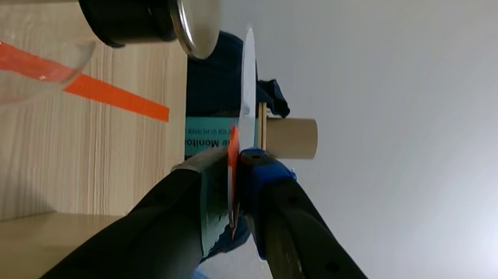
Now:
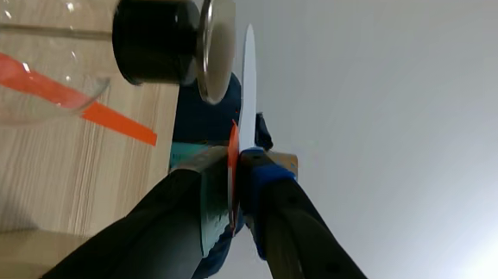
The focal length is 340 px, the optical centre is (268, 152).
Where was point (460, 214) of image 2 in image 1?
[493, 168]
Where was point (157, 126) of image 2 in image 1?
[168, 100]
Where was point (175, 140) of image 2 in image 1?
[189, 115]
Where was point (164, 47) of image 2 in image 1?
out of view
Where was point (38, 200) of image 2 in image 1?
[51, 183]
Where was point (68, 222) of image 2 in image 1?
[87, 204]
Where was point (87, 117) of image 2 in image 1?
[92, 96]
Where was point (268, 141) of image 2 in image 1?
[285, 108]
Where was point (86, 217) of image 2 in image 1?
[104, 197]
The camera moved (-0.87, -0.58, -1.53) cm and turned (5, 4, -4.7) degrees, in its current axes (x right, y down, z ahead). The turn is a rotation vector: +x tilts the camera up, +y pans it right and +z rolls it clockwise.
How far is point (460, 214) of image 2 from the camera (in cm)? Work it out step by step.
In image 1: (493, 168)
Lens distortion: small
Corrected for the turn = (493, 168) rotated by (-5, -4, 4.7) degrees = (459, 214)
Disparity in x = 459 - 460 = -1 px, too small to triangulate
Depth by eye ≈ 126.1 cm
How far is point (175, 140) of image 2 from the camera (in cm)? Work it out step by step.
In image 1: (189, 115)
Lens distortion: small
Corrected for the turn = (189, 115) rotated by (-5, -4, 4.7) degrees = (166, 137)
Disparity in x = 166 - 175 = -9 px, too small to triangulate
Depth by eye ≈ 58.2 cm
